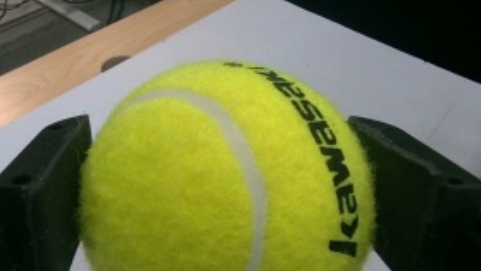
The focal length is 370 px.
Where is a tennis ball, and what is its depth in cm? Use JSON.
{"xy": [230, 213], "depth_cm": 7.3}
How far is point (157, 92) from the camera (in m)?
0.085
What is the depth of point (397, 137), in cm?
9.2
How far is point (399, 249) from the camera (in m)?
0.086
